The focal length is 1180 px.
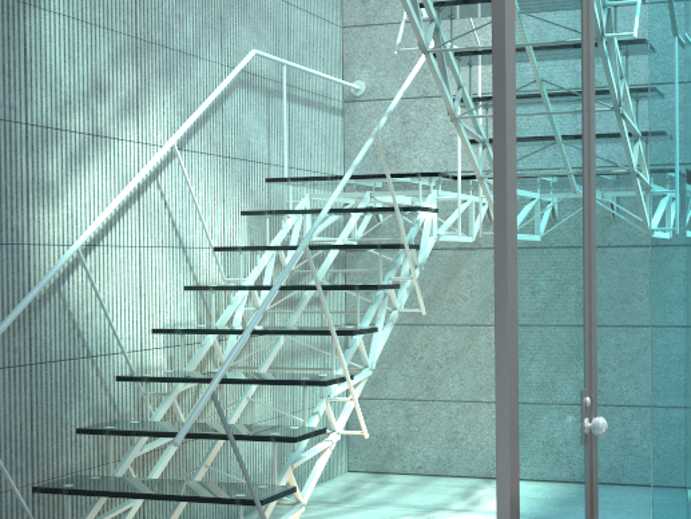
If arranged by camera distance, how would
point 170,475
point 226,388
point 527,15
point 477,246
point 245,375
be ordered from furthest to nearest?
point 477,246 → point 226,388 → point 170,475 → point 245,375 → point 527,15

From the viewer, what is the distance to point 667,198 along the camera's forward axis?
13.0ft

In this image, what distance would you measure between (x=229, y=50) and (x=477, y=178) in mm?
1315

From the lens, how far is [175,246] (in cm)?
495

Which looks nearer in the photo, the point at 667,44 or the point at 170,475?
the point at 667,44

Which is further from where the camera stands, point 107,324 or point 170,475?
point 170,475

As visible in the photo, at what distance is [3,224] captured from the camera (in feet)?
13.1

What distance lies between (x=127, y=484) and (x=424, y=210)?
1726 millimetres

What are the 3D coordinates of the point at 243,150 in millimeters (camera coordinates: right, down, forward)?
(-457, -495, 5479)

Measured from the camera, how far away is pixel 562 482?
2.78 m

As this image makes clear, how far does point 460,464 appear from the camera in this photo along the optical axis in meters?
6.23

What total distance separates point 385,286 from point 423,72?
2110mm

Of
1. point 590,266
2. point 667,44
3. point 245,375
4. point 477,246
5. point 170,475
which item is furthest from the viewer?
point 477,246

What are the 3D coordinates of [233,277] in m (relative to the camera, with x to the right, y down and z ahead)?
(-0.50, 0.08, 5.38)

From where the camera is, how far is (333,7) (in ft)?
21.1

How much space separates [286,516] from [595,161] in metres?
1.63

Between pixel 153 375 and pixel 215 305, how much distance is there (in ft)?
2.98

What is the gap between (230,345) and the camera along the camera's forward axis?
491 centimetres

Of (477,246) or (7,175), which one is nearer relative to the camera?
(7,175)

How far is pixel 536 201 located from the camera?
8.48 ft

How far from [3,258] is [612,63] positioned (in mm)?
2055

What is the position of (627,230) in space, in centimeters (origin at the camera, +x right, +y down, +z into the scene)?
(87, -9, 359)

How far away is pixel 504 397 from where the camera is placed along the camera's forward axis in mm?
2330
